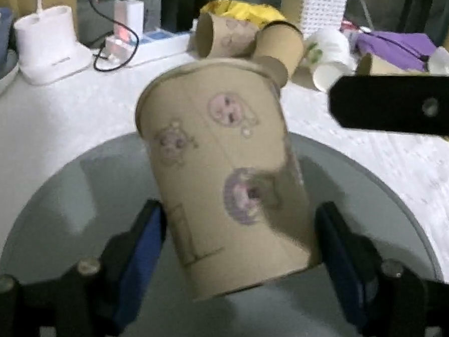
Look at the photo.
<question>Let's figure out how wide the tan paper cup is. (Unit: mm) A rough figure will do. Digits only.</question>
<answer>52</answer>
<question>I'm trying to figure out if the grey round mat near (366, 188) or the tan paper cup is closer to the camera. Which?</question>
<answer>tan paper cup</answer>
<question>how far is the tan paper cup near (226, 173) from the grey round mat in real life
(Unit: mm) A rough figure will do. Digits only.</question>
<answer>198</answer>
